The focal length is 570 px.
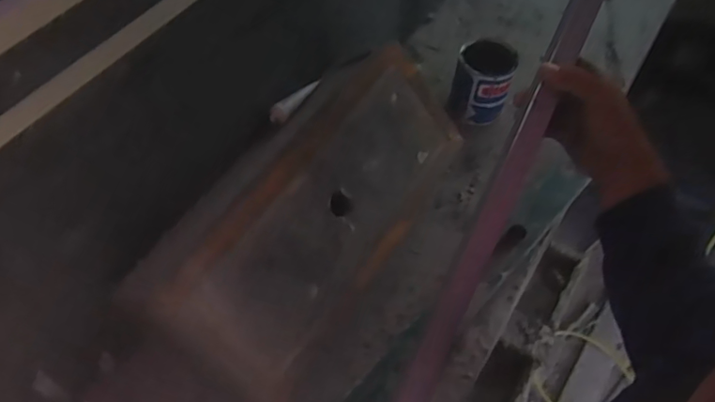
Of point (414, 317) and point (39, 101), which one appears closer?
point (39, 101)

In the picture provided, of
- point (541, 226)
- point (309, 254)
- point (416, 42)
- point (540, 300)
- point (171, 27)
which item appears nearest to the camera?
point (171, 27)

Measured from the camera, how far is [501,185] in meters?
0.605

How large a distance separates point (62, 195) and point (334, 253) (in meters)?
0.326

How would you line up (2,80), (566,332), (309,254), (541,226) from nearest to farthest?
(2,80), (309,254), (541,226), (566,332)

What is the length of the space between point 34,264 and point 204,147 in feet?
0.725

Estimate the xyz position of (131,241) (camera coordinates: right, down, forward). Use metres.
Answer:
(-0.269, 0.049, 0.674)

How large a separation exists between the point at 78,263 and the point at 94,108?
0.189 meters

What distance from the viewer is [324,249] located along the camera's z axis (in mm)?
728

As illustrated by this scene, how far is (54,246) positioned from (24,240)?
4.0 cm

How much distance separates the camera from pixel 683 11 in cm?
139.0

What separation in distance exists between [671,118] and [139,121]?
1.742 m

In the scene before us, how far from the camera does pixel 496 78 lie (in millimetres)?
958

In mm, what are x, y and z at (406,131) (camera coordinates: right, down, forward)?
(72, -101, 832)

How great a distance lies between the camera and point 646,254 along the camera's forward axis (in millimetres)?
541

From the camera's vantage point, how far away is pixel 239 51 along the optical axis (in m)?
0.689

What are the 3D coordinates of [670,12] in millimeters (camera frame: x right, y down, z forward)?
(760, -457, 1373)

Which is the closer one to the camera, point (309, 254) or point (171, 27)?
point (171, 27)

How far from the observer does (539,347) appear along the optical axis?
1165mm

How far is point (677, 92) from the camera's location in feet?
5.845

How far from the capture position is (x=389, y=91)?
0.815m

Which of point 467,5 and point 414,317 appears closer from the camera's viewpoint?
point 414,317

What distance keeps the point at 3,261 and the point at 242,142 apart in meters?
0.316
